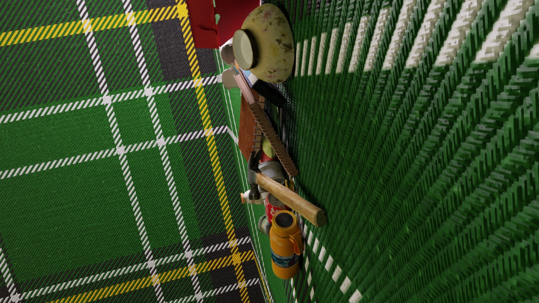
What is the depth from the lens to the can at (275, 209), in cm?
102.6
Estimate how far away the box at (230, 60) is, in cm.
110.6
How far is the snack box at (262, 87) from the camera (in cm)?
82.4
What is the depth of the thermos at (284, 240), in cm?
99.5
